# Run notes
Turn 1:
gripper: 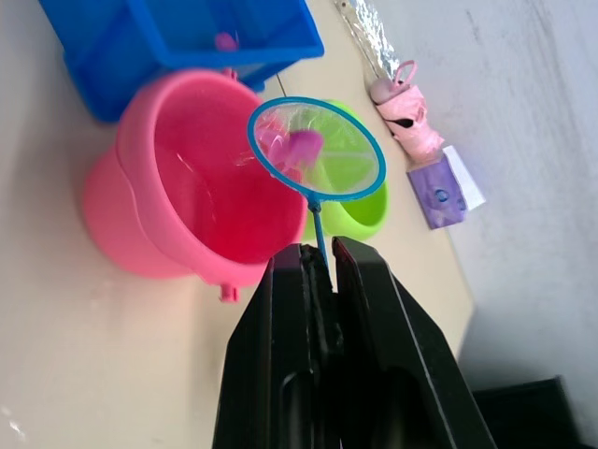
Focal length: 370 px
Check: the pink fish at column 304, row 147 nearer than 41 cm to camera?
yes

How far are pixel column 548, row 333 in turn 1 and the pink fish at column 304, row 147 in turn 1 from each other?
76.8 cm

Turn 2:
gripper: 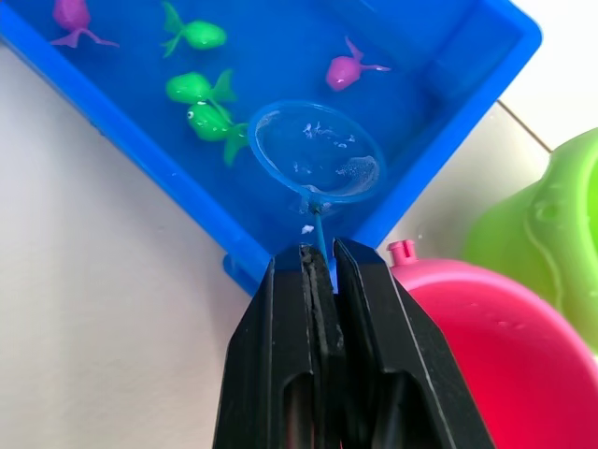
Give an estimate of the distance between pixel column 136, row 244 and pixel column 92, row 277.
2.7 cm

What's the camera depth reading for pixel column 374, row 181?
17.6 cm

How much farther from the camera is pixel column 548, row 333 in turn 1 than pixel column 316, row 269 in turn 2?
63.9 cm

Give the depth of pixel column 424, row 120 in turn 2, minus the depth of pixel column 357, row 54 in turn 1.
-37.6 cm

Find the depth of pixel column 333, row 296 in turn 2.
7.6 cm

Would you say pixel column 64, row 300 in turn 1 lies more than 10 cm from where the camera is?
yes

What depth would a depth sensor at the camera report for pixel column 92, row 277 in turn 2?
19.0 cm

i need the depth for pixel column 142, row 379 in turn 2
18.4 cm

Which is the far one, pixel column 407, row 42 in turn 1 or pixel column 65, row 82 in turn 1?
pixel column 407, row 42 in turn 1

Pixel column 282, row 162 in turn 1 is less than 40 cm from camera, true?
yes

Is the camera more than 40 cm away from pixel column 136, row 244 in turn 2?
no

